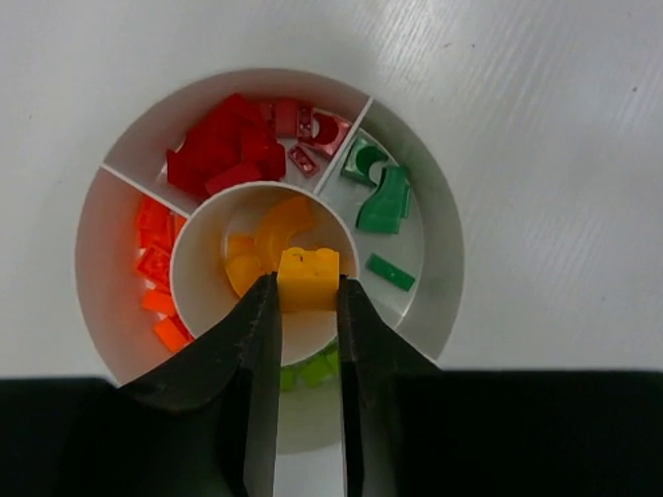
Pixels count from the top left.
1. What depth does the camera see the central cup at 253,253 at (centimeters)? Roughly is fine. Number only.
21
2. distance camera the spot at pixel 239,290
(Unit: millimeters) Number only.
212
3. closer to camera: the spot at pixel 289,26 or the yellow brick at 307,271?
yellow brick at 307,271
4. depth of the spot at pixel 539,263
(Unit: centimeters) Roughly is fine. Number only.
29
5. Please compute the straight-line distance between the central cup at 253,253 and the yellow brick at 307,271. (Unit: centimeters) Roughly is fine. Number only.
7
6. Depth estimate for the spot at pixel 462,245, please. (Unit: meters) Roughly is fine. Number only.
0.20
